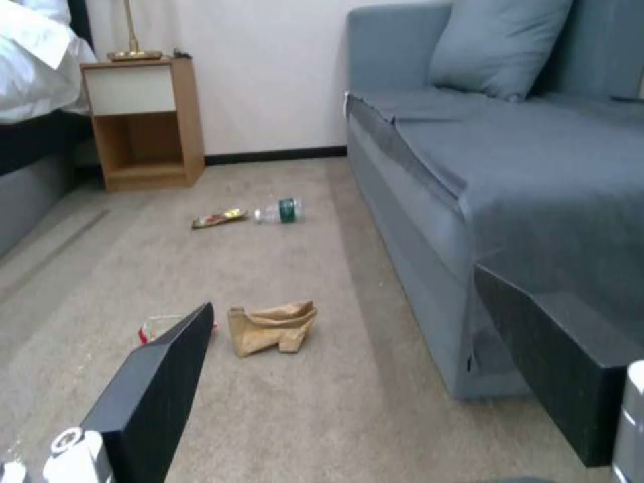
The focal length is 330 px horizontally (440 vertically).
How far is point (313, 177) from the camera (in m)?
1.61
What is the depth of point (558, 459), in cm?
48.9
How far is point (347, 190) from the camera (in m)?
1.46
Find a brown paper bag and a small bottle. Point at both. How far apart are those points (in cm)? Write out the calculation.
Brown paper bag: pixel (282, 326), depth ≈ 69.5 cm
Small bottle: pixel (287, 210), depth ≈ 118.1 cm
Gap in the image plane ≈ 21.7 cm
Depth gap = 118.1 − 69.5 = 48.6 cm
Total distance = √(gap in the image plane² + depth gap²) = √(21.7² + 48.6²) = 53.2 cm
